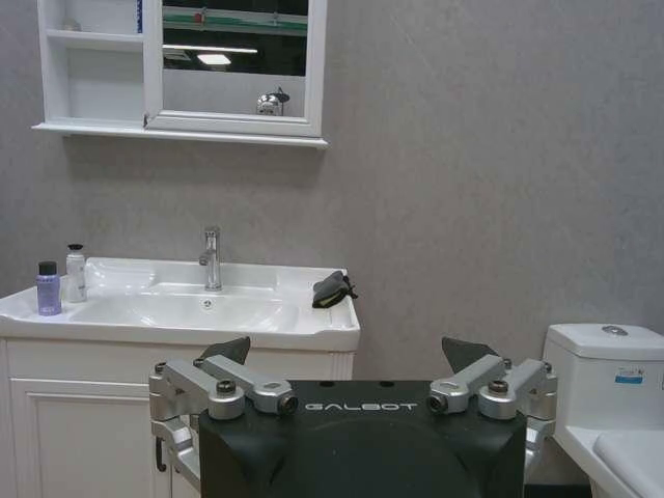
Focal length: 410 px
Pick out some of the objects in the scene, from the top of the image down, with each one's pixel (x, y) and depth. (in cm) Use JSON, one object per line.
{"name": "white vanity cabinet", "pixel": [146, 68], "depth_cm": 104.6}
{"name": "chrome faucet", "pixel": [211, 257], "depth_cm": 115.7}
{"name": "purple bottle", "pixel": [48, 280], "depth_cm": 89.8}
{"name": "clear bottle", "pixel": [76, 292], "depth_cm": 100.5}
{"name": "dark gray cloth", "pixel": [330, 292], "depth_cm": 106.3}
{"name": "white sink", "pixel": [132, 301], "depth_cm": 111.5}
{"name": "white toilet", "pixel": [610, 405], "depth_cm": 116.3}
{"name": "white vanity cabinet", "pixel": [75, 422], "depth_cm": 86.6}

